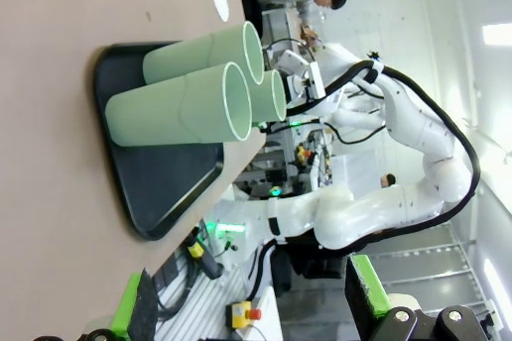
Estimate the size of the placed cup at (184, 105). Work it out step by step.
Physical size ≈ 17.3 cm
Endpoints: (105, 112), (250, 100)
Size in pixels = √((250 − 105)² + (112 − 100)²) = 145 px
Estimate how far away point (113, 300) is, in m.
0.38
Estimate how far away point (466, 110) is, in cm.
370.6
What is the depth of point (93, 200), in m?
0.38
